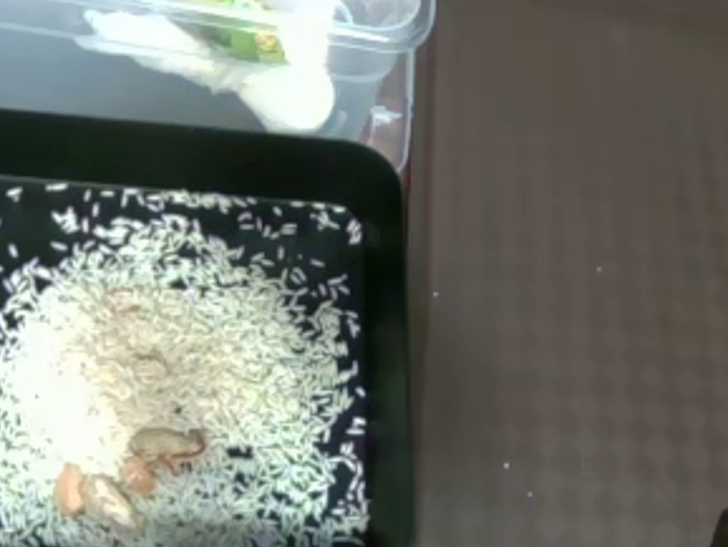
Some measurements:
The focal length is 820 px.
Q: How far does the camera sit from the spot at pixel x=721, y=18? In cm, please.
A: 49.3 centimetres
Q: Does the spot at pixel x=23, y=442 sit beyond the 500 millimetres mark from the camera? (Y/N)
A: N
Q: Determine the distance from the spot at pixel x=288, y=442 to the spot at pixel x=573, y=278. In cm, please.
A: 16.0 centimetres
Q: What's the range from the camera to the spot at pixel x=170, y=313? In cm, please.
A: 35.0 centimetres
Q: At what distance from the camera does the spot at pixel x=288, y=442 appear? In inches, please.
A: 13.4 inches
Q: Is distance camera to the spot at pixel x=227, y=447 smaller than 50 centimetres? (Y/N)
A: Y
